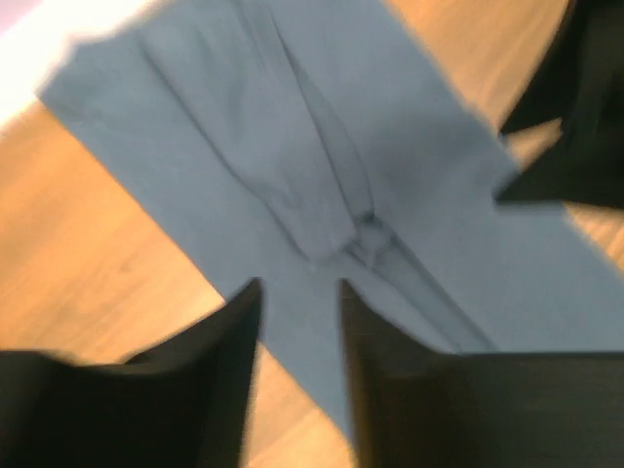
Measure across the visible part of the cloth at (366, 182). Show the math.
Physical size: about 20.0 cm
Edges: (262, 277), (458, 100)
Size in pixels = sqrt((458 - 262)^2 + (277 - 100)^2) = 264 px
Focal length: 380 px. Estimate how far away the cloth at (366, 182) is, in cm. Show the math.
Depth = focal length * physical size / size in pixels = 380 * 20.0 / 264 = 28.8 cm
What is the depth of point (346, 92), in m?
0.29
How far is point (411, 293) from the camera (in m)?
0.29
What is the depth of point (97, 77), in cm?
27.8
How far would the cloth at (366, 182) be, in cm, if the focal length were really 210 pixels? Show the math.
Depth = focal length * physical size / size in pixels = 210 * 20.0 / 264 = 15.9 cm
